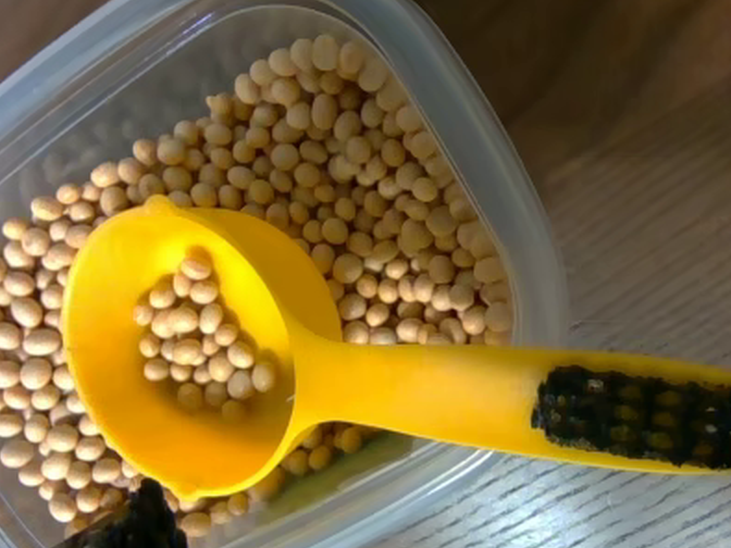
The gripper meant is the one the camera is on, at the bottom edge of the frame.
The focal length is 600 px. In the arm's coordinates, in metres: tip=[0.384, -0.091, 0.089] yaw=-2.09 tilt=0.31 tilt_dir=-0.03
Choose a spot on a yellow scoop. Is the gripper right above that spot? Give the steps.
Yellow scoop: pixel (439, 393)
Where the gripper would land: (479, 455)
Error right in the image ≈ -0.008 m
Error up in the image ≈ 0.015 m
Image right, in the arm's axes = (cos(yaw), sin(yaw)) = (cos(-2.09), sin(-2.09)) = (-0.496, -0.868)
Image up, in the arm's axes = (-sin(yaw), cos(yaw)) = (0.868, -0.496)
Move = error right × image right + error up × image up = -0.008 × (-0.496, -0.868) + 0.015 × (0.868, -0.496) = (0.017, 0.000) m
Goal = tip + move = (0.384, -0.091) + (0.017, 0.000) = (0.401, -0.091) m
Distance to move = √(0.017² + 0.000²) = 0.017 m
Lined up (within 0.02 m)? 0.017 < 0.02, so yes
